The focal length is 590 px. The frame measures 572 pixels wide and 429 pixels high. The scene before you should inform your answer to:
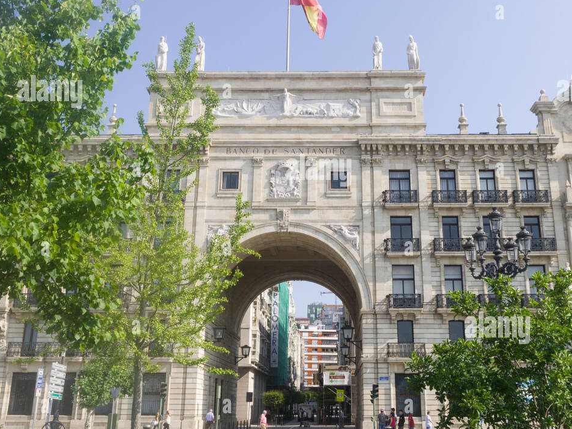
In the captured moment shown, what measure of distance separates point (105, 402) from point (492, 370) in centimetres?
2402

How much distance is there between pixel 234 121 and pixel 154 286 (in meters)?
19.3

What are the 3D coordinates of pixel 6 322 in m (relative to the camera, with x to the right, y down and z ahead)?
(-16.71, 6.42, 36.37)

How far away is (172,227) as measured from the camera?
70.3ft

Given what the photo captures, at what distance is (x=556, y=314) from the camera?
34.3ft

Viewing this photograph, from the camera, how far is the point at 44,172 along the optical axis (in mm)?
12324

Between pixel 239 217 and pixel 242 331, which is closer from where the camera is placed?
pixel 239 217

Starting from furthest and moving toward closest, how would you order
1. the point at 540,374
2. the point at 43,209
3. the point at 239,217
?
the point at 239,217, the point at 43,209, the point at 540,374

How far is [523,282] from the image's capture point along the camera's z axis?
3460cm

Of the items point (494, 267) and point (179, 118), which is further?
point (179, 118)

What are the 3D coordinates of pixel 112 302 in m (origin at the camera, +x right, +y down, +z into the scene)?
(-4.02, 2.04, 13.96)

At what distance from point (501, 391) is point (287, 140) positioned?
28.8 meters

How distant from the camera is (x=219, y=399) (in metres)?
33.5

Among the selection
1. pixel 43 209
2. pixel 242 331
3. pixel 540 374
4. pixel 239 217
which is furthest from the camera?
pixel 242 331

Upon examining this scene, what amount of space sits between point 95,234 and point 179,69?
1194cm

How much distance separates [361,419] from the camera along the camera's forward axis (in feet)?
114

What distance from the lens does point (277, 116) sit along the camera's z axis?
38120 mm

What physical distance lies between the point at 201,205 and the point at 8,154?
80.6ft

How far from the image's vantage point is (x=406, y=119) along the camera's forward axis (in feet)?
123

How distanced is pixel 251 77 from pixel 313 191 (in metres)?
8.79

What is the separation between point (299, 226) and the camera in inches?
1431

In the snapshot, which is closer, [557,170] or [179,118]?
[179,118]

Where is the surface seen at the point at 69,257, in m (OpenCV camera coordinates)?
(-4.29, 0.84, 11.95)
